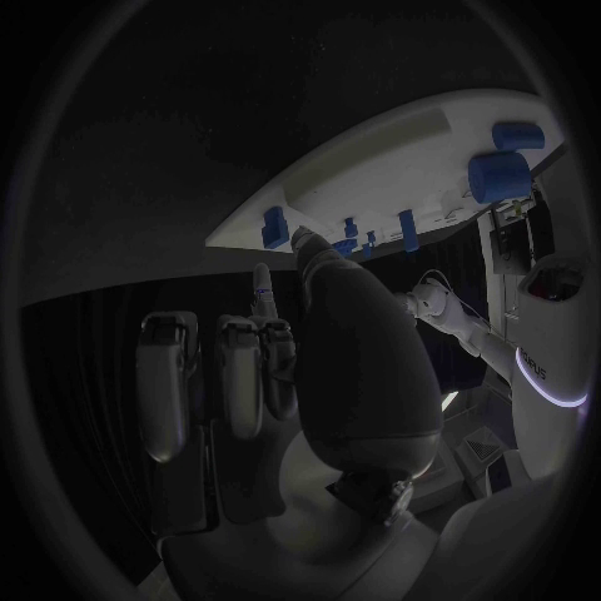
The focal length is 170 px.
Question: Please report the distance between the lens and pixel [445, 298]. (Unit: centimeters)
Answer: 40.6 cm

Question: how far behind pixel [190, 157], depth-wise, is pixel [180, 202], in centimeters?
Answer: 3.0 cm

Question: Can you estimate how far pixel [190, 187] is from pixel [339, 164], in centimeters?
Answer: 9.6 cm

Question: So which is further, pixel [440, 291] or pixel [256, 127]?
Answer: pixel [440, 291]

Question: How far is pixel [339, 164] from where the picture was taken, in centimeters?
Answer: 8.3 cm

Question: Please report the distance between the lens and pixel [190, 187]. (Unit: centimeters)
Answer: 8.9 cm

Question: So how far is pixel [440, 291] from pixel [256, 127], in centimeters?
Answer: 57.4 cm

